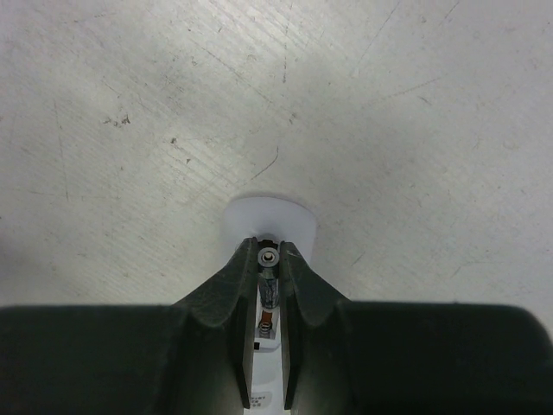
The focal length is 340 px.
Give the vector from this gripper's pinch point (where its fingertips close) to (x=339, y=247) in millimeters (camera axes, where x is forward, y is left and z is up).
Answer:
(26, -36, -3)

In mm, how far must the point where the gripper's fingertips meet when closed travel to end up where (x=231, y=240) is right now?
30

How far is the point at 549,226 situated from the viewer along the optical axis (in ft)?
0.555

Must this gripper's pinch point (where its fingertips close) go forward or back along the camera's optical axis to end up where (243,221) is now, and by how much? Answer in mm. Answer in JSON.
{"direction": "forward", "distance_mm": 20}

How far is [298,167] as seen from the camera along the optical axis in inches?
6.38

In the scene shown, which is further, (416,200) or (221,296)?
(416,200)

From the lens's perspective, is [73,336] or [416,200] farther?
[416,200]

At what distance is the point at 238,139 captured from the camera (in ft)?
0.519

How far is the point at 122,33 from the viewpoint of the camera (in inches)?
5.68

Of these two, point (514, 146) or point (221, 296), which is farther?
point (514, 146)

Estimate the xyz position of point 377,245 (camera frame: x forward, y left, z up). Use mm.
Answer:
(175, -53, -20)

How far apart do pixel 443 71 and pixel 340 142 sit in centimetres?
5.3

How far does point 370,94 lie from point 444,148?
44 mm

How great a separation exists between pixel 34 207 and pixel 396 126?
18.3 cm

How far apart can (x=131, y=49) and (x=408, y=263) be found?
167mm

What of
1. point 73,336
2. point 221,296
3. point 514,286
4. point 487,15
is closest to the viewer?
point 73,336

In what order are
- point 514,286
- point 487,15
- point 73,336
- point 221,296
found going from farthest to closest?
point 514,286 > point 487,15 > point 221,296 > point 73,336

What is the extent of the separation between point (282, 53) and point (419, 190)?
90mm

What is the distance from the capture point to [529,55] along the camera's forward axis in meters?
0.144

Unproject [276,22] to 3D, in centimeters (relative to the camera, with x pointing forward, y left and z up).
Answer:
(14.2, -0.1, 7.7)

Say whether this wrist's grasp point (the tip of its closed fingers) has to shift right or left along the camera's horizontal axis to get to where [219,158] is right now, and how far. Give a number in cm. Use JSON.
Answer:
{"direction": "left", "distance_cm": 2.3}

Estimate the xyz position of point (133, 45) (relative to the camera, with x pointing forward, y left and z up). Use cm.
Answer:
(14.6, 6.1, 7.0)

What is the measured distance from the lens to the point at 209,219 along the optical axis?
0.172m

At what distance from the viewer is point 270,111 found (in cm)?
15.4

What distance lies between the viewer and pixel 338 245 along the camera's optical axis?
0.175m

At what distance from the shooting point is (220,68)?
14.8 centimetres

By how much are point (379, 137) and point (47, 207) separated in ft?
0.553
